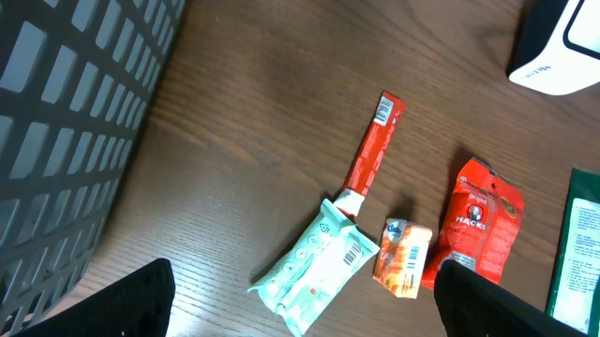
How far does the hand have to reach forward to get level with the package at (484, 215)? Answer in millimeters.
207 millimeters
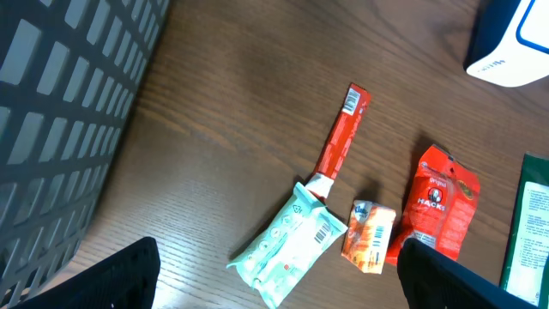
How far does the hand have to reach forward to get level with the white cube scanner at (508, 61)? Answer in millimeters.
289 millimeters
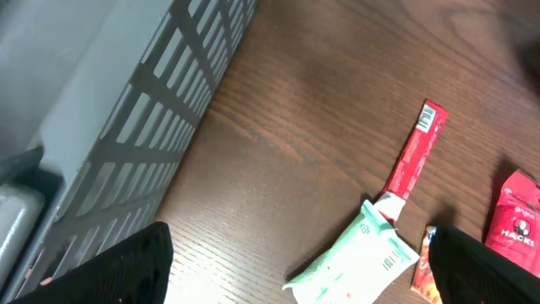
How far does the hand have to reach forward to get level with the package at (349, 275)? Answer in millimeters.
158 millimeters
